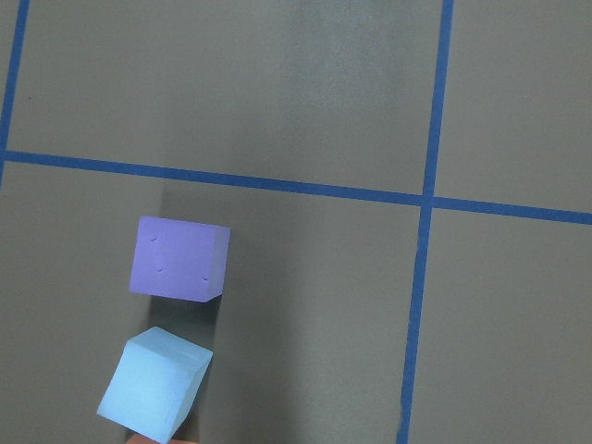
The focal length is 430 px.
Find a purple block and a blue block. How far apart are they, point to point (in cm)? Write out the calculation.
Purple block: at (179, 258), depth ≈ 33.0 cm
Blue block: at (151, 392), depth ≈ 32.4 cm
Gap across the image ≈ 10.3 cm
Depth gap = 33.0 - 32.4 = 0.6 cm
Straight-line distance = √(gap across the image² + depth gap²) = √(10.3² + 0.6²) = 10.3 cm
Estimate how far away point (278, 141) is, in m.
0.39
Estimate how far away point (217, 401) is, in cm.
38.4
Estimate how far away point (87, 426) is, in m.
0.39
